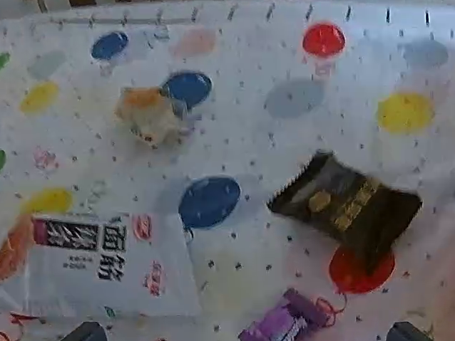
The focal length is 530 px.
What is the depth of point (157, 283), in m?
0.279
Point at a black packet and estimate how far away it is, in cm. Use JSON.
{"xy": [329, 196], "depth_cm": 30.3}
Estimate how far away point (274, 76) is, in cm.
43.2
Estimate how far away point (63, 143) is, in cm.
41.2
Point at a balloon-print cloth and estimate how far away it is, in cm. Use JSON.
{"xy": [1, 115], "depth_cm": 45.4}
